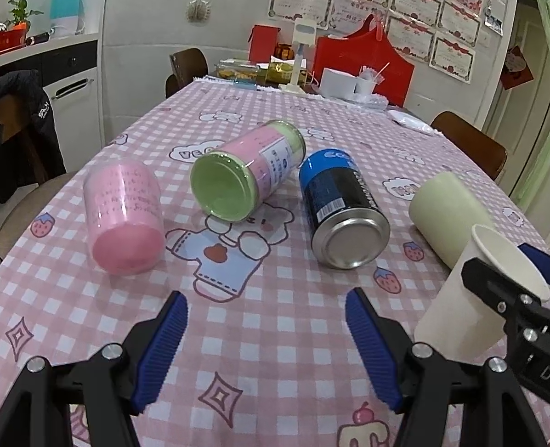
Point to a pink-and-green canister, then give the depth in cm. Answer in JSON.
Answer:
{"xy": [245, 176], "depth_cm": 22.4}

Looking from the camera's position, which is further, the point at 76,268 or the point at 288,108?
the point at 288,108

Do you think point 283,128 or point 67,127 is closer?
point 283,128

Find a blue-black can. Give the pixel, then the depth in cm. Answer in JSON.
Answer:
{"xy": [341, 208], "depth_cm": 20.5}

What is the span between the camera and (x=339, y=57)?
0.972m

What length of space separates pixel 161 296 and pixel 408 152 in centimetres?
56.0

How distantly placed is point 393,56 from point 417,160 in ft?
2.318

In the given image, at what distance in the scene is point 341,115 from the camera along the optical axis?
670mm

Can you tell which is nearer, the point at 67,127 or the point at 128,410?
the point at 128,410

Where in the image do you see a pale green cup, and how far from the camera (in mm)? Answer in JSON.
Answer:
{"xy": [447, 213], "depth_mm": 250}

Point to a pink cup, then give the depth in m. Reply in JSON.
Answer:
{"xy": [123, 213], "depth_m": 0.168}

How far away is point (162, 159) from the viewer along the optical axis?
333 mm

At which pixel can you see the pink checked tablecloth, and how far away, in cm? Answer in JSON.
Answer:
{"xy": [263, 351], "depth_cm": 16.9}

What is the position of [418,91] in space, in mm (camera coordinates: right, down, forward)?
(743, -671, 1205)

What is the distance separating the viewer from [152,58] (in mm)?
1114

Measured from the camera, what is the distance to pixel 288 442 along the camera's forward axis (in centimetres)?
12.3

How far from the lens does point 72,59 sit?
876mm

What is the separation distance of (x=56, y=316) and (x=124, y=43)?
1.441m

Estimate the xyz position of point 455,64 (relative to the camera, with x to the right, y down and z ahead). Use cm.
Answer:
(95.3, -82.3, 108.5)

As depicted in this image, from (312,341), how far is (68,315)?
6.70 inches

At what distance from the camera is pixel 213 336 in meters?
0.169

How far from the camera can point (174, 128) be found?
1.367 ft
